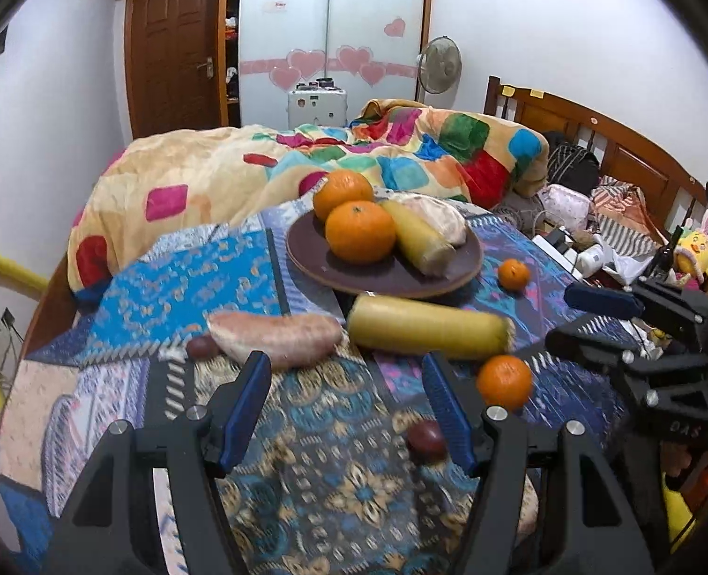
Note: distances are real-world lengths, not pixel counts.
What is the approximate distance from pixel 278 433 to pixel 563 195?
1.073m

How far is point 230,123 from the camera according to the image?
1.657m

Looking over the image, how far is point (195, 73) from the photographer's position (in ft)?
5.327

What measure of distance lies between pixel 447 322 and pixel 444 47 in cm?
194.8

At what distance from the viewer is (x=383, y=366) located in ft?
0.616

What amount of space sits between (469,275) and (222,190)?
1.493 ft

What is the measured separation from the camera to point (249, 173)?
517 millimetres

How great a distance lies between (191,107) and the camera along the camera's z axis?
1.807 m

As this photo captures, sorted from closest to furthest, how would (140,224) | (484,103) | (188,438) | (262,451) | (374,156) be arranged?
1. (188,438)
2. (262,451)
3. (140,224)
4. (374,156)
5. (484,103)

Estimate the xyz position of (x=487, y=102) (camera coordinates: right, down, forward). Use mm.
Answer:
(824, -1124, 1354)

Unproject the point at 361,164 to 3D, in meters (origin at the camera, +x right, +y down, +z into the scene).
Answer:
(0.018, -0.270, 0.595)

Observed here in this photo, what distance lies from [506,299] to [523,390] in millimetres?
122

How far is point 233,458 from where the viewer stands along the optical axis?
0.064 metres

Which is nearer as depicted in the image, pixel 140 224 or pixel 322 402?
pixel 322 402

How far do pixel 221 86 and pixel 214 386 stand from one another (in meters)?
2.012

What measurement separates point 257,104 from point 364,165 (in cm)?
157.5

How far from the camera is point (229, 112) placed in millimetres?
1602

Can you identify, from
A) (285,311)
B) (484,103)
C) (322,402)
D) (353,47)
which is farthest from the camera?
(353,47)

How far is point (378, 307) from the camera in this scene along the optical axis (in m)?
0.187

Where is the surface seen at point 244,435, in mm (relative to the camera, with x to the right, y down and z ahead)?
(-33, 46, 76)

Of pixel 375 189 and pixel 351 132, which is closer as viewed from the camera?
pixel 375 189

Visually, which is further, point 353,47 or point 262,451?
point 353,47

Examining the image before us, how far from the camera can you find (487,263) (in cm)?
28.6
